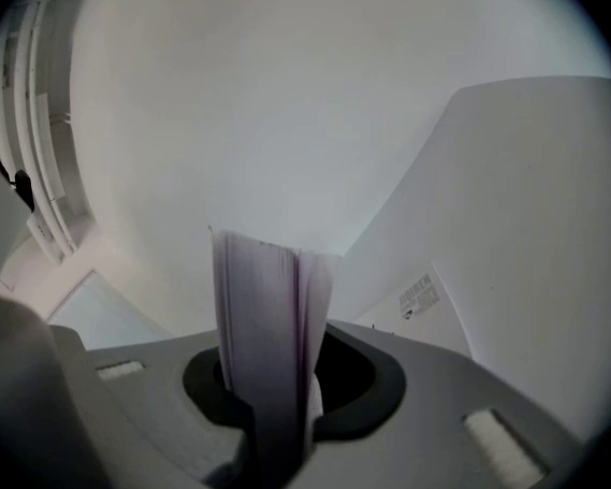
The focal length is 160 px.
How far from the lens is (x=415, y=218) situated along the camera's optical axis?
0.23 metres

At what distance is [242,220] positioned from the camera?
0.42 m

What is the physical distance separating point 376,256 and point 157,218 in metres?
0.67

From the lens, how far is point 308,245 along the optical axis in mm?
460

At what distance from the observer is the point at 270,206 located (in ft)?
1.28

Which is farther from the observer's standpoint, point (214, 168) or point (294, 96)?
point (214, 168)

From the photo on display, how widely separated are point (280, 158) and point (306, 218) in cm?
15.7

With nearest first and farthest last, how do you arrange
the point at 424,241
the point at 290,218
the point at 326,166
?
1. the point at 424,241
2. the point at 326,166
3. the point at 290,218

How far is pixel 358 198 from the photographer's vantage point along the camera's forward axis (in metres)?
0.36

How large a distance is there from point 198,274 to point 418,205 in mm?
733

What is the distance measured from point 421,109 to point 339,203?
0.27 m

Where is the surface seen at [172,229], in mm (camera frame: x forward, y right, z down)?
(455, -457, -50)

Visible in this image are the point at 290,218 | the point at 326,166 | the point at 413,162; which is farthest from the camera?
the point at 290,218

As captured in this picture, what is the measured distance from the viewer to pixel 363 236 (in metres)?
0.36

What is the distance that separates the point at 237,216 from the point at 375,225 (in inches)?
13.47

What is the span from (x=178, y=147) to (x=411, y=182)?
1.700 ft

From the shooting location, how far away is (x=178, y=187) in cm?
36.3

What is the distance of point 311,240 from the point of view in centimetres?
44.7

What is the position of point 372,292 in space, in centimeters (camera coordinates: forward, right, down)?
(27.3, 11.8, 8.6)

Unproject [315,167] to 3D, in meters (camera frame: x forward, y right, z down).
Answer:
(0.326, 0.022, -0.165)

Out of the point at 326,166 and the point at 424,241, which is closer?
the point at 424,241

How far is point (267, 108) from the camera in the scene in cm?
25.3

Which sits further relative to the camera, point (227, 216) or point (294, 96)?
point (227, 216)
